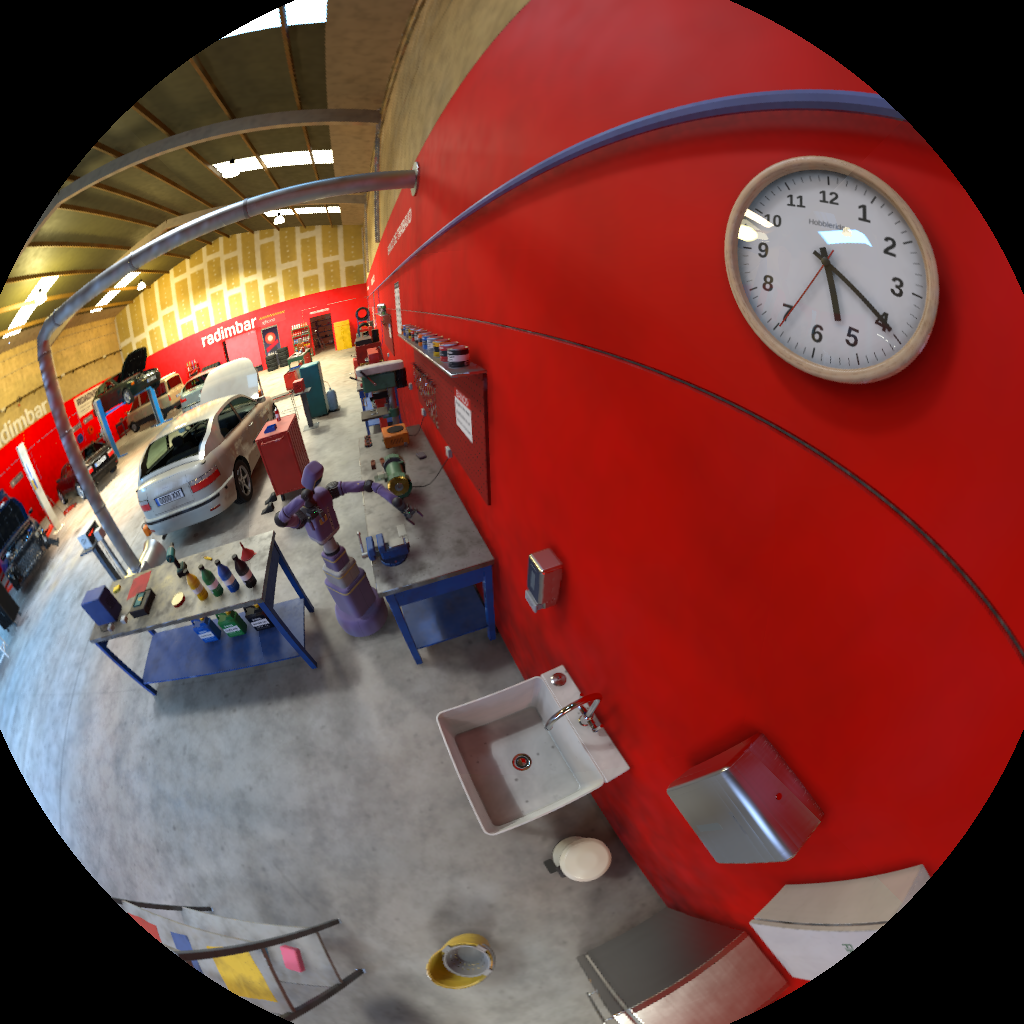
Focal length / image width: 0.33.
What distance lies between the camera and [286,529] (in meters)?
3.375

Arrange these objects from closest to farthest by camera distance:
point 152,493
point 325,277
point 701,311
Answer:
point 701,311
point 152,493
point 325,277

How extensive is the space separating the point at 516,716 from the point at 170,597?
2.453 metres

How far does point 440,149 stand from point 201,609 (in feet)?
10.239

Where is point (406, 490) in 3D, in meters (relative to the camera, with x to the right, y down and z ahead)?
(-0.721, -0.147, 2.213)

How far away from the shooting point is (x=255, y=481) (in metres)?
4.279

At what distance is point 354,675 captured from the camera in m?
2.083

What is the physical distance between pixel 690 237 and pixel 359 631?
2.784m

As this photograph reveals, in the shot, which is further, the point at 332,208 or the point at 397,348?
the point at 332,208

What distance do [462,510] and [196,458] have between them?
144.82 inches

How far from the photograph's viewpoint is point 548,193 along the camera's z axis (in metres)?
0.600

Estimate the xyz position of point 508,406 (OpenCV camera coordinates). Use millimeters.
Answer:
(-13, -402, 1235)

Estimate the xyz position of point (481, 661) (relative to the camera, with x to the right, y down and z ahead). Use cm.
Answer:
(-22.0, 108.1, 225.4)

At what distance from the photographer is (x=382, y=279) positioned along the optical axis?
4.952 meters

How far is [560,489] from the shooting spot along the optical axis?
103.3 cm

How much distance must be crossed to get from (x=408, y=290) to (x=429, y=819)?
4190 mm

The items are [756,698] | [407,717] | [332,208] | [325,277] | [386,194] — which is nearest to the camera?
[756,698]

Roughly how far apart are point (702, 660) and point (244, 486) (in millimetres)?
5509

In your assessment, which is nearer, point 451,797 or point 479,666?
point 451,797

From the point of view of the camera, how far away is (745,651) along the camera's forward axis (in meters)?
0.486

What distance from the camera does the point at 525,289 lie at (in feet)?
2.866

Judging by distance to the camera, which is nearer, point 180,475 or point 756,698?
point 756,698

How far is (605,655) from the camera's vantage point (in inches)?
39.61
